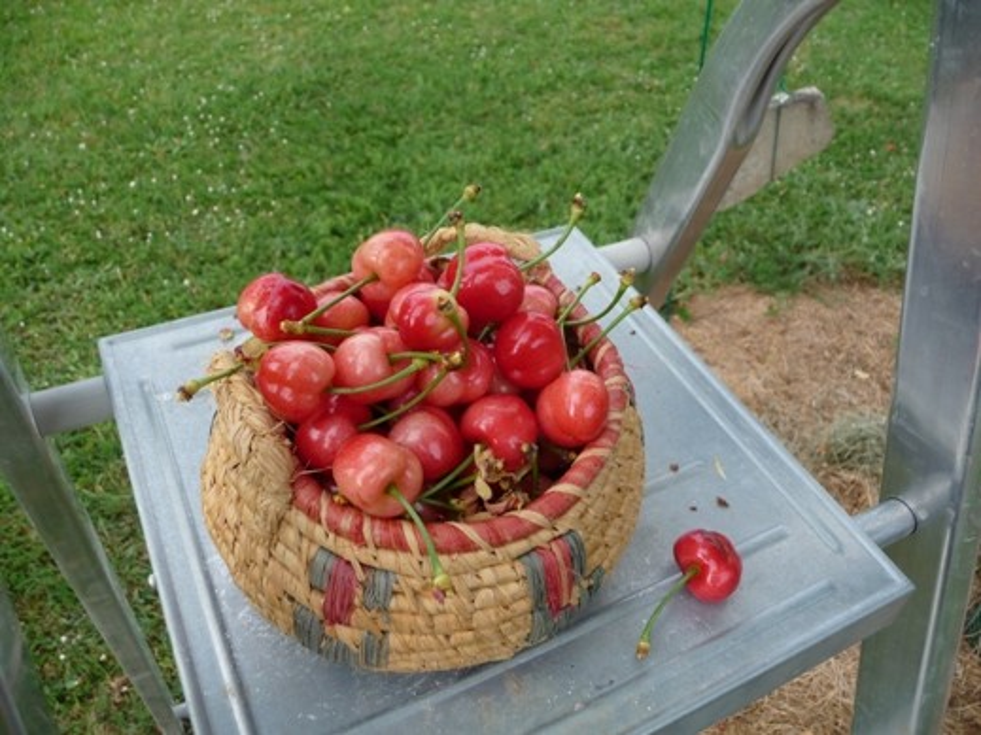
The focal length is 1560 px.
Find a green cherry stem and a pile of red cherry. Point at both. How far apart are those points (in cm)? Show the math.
Green cherry stem: pixel (430, 546), depth ≈ 48.3 cm
Pile of red cherry: pixel (424, 375), depth ≈ 53.0 cm
Offset across the image ≈ 5.3 cm
Depth offset = 53.0 - 48.3 = 4.7 cm
Total distance = sqrt(offset across the image^2 + depth offset^2) = sqrt(5.3^2 + 4.7^2) = 7.1 cm
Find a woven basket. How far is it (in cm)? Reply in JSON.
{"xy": [388, 558], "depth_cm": 48.9}
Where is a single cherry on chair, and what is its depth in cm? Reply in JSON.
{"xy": [698, 575], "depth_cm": 56.1}
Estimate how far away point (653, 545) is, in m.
0.593
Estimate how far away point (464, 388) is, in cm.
53.2
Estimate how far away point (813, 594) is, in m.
0.572
